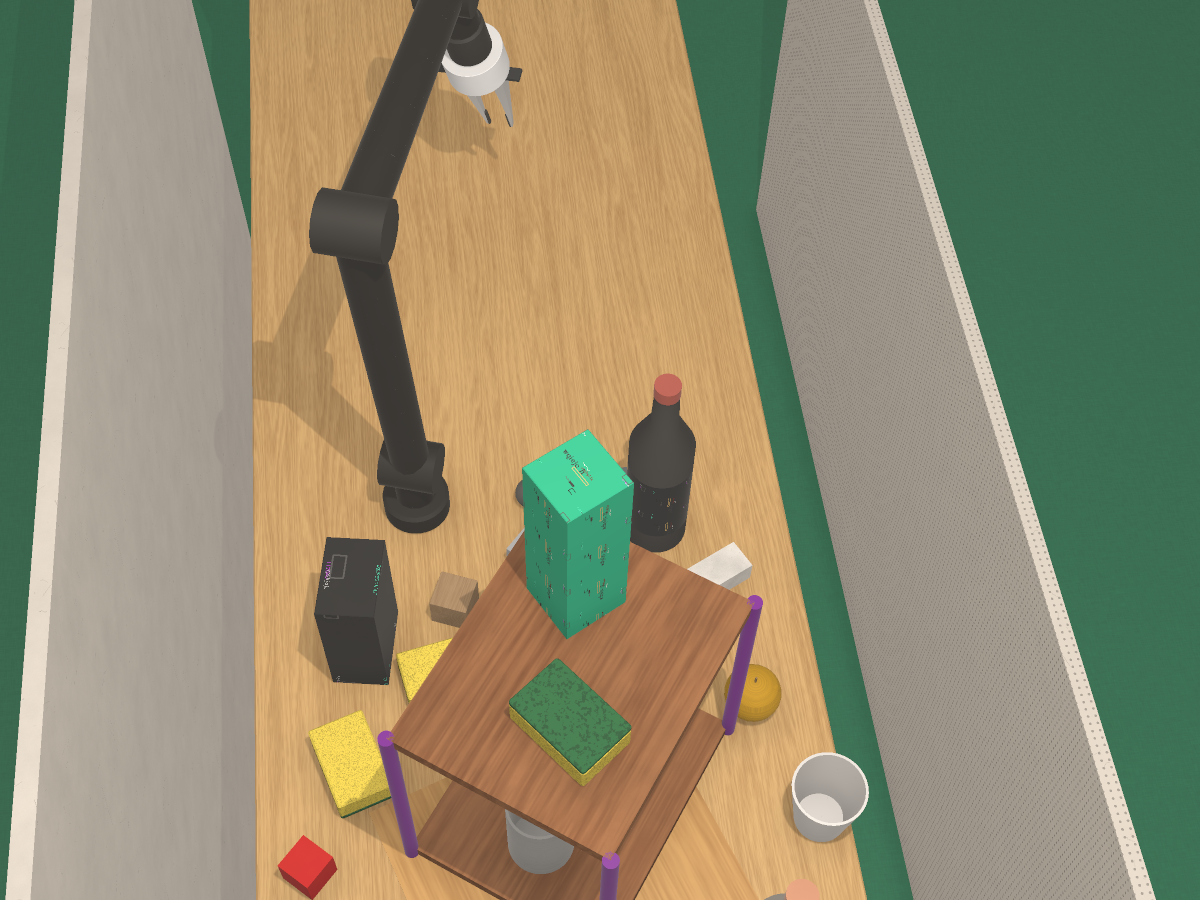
Input: From the camera's point of view, is the sponge at (x=351, y=763) more than 1.2 metres away? (yes/no)
Output: yes
Input: please estimate depth for the cube at (x=307, y=867)
[m] A rough figure will do.
Output: 1.7 metres.
Input: Tell me if the spot at pixel (x=343, y=766) is beyond 1 metre from the camera. (yes/no)
Output: yes
Input: Report the depth value at the spot at pixel (x=560, y=543). [m] A rough figure will do.
Output: Its depth is about 1.4 metres.
